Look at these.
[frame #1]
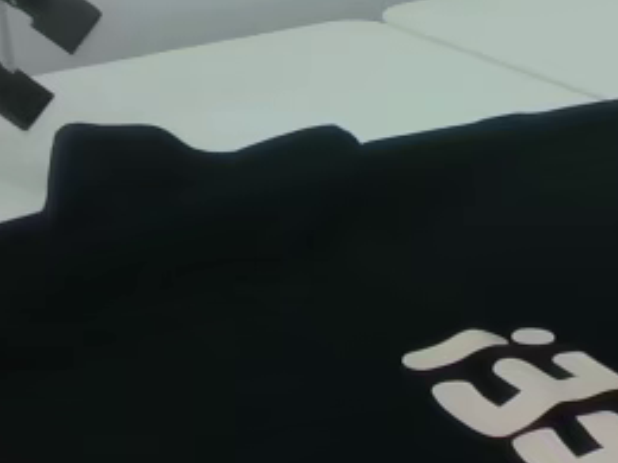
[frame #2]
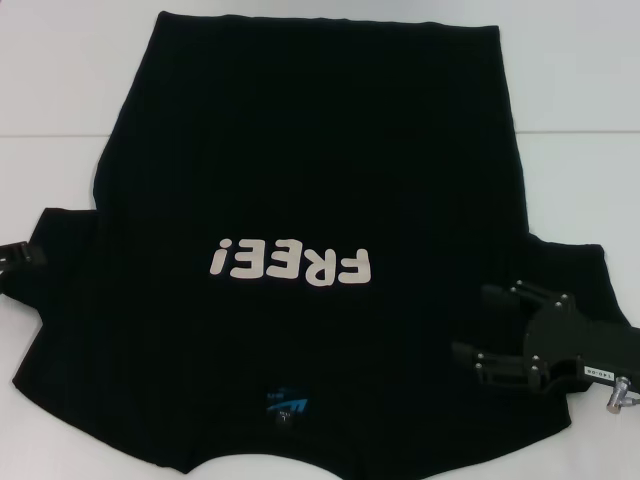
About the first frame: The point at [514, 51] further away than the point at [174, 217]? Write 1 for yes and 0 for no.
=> 1
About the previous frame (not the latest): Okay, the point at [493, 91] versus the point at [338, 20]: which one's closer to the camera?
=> the point at [493, 91]
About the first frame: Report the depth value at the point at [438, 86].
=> 29.0in
